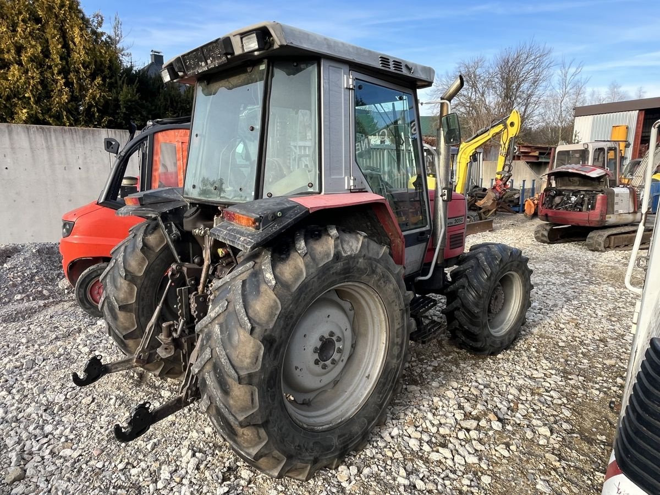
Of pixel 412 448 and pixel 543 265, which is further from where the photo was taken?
pixel 543 265

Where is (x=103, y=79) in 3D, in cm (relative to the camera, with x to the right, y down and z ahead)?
(-519, -385, 923)

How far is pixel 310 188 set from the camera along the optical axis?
2338mm

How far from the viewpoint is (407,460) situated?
93.4 inches

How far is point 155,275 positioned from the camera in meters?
2.84

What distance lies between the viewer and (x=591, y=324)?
438 cm

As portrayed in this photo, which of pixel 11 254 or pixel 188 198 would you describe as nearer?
pixel 188 198

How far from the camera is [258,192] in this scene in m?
2.35

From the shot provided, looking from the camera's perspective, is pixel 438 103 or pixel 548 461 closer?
pixel 548 461

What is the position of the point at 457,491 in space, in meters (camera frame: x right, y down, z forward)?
(0.69, 1.32, 2.17)

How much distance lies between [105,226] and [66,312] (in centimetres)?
112

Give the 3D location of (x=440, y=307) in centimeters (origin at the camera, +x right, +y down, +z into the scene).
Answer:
(129, 70, 470)

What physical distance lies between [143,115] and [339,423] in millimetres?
9702

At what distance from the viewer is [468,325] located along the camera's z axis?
3.31 m

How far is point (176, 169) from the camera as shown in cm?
564

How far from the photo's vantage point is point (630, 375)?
219 centimetres

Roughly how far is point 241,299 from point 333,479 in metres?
1.18

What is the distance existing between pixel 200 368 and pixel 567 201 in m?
9.68

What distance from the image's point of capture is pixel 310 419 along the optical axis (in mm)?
2260

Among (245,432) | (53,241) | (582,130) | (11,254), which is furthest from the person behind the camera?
(582,130)

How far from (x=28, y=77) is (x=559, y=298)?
10715mm

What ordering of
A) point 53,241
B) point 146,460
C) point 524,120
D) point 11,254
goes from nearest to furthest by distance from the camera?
point 146,460, point 11,254, point 53,241, point 524,120

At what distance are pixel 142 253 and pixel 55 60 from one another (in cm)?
845
